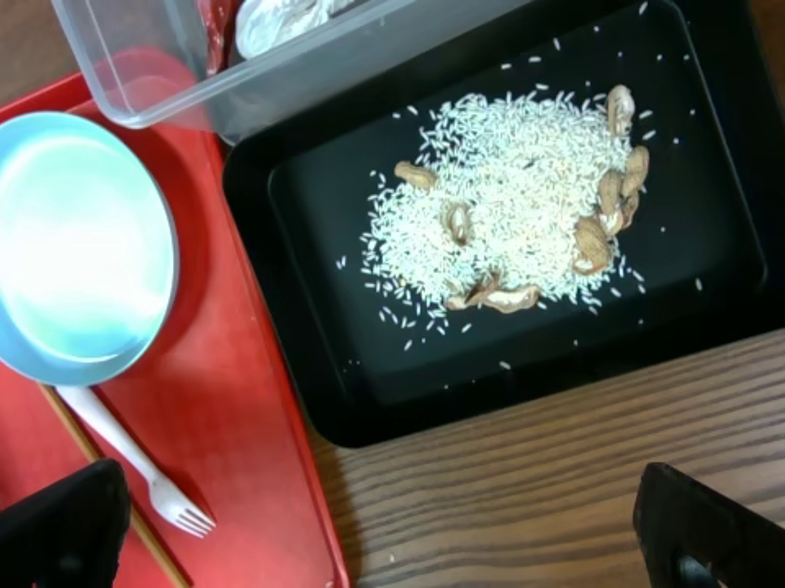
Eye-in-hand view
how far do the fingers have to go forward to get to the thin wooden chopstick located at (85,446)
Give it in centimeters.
23.2 cm
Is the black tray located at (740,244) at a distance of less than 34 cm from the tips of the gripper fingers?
yes
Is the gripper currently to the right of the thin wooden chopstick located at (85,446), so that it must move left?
yes
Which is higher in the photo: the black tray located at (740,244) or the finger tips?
the black tray located at (740,244)
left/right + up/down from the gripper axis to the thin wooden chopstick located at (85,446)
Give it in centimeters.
21.8 cm to the left, 19.2 cm down
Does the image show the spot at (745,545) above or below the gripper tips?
below
